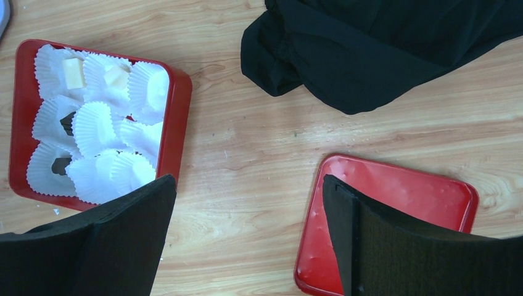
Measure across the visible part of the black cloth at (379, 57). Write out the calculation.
Physical span ≈ 25.6 cm
Edges: (240, 57), (478, 57)
Span in the image = 478 - 240 = 238 px
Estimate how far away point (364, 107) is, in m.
0.28
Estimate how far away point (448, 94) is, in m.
0.30
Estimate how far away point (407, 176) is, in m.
0.32
